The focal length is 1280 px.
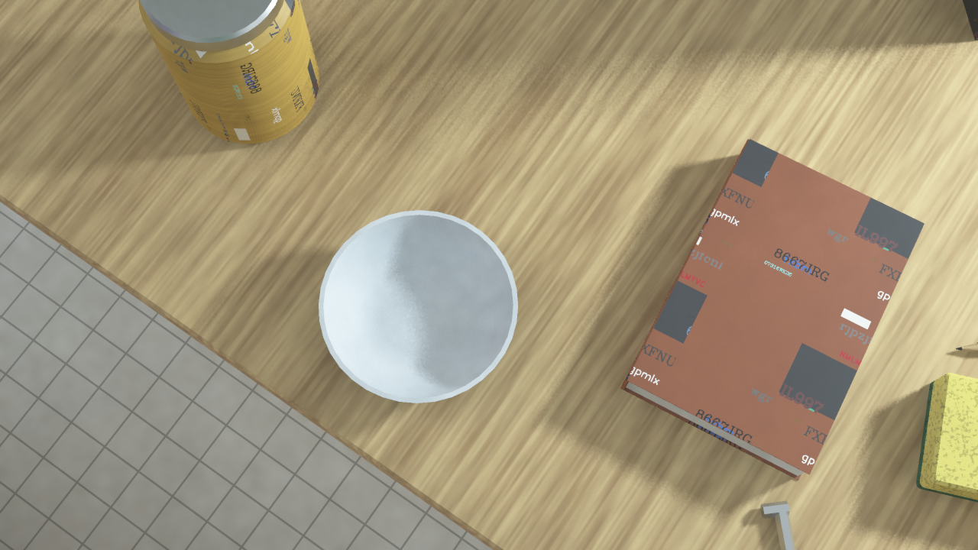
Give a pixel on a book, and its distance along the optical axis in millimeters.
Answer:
(774, 309), 785 millimeters

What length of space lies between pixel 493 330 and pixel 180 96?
0.870 feet

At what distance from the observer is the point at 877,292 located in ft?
2.588

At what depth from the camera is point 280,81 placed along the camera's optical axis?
77.1 cm

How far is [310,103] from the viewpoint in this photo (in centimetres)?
83.6

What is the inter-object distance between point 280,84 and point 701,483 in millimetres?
354

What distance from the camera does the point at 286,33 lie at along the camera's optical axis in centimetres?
73.5

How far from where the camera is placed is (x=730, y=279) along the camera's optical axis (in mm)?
790

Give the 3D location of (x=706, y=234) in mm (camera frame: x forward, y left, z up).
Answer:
(798, -136, 26)

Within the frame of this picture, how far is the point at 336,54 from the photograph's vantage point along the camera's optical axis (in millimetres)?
860

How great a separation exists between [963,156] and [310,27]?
0.444 meters

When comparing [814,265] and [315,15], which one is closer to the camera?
[814,265]

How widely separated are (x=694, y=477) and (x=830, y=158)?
0.760 feet

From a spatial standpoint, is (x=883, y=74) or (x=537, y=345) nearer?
(x=537, y=345)

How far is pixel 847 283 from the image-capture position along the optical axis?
790 millimetres

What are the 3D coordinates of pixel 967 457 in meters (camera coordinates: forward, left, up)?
(0.760, -0.285, -0.108)

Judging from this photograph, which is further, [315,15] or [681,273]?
[315,15]

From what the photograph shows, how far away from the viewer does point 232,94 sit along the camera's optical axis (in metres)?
0.760
